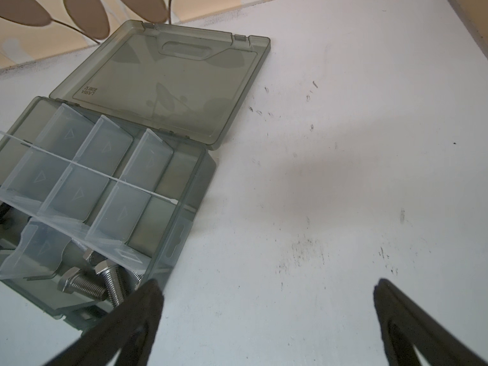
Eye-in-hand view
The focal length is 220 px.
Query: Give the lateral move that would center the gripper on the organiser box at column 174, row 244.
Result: Something like 3.9in to the left.
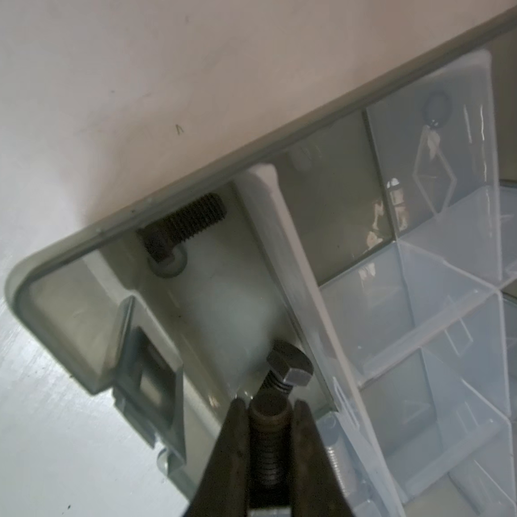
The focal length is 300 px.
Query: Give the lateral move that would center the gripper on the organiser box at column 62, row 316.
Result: Something like 2.2in to the left.
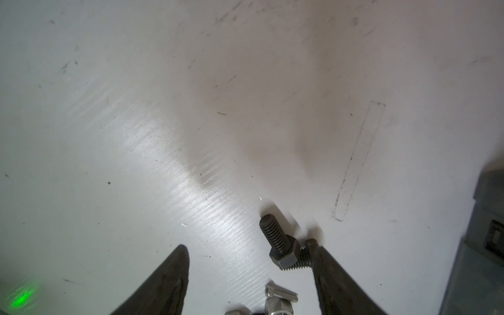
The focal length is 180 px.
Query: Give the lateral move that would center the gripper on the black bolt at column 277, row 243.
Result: Something like 0.8in to the right.
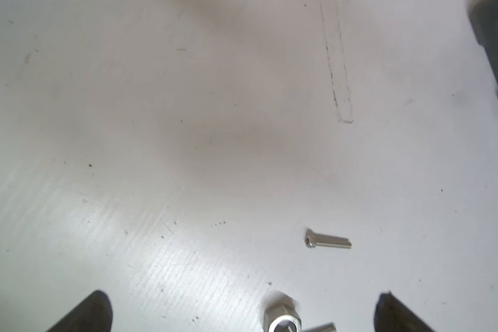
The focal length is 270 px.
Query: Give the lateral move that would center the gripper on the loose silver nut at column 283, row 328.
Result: Something like 1.1in to the right.
